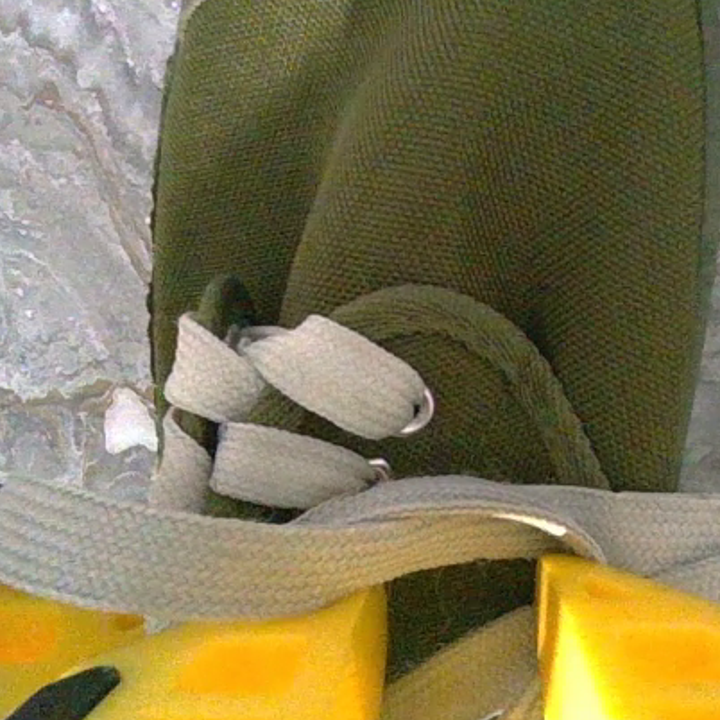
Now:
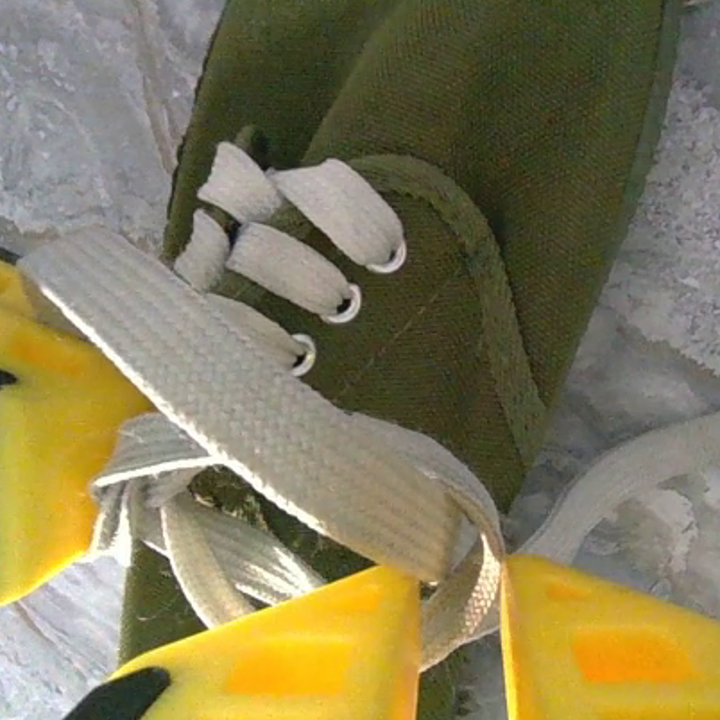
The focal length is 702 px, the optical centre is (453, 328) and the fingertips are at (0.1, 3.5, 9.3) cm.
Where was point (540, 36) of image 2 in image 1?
[546, 89]
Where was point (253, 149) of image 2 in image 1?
[222, 312]
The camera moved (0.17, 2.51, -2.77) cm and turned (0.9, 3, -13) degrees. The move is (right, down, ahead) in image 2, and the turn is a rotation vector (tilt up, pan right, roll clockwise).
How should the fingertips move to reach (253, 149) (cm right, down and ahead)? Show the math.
Same point in image 1: (222, 312)
Lens distortion: small
With the camera's turn undone = (222, 312) rotated by (-0.9, -3, 13) degrees = (190, 266)
Parallax in y = 266 - 149 = 117 px
Pixels from centre = 266 - 328 = -62 px
Depth = (focal length * move down - pixels from centre * move ahead) / parallax = (702 * 2.51 - (-62) * (-2.77)) / 117 = (1762.02 - 171.74) / 117 = 1590.28 / 117 = 13.6 cm
Right of the camera = (x - centre x) * depth / focal length = (253 - 453) * 13.6 / 702 = -3.9 cm
Down from the camera = (y - centre y) * depth / focal length = (149 - 328) * 13.6 / 702 = -3.5 cm
From the fingertips = (right, down, depth) - fingertips = (-3.9, -3.5, 13.6) - (0.1, 3.5, 9.3) = (-4.0, -7.0, 4.3) cm
Would closing now pinch that exact spot? no
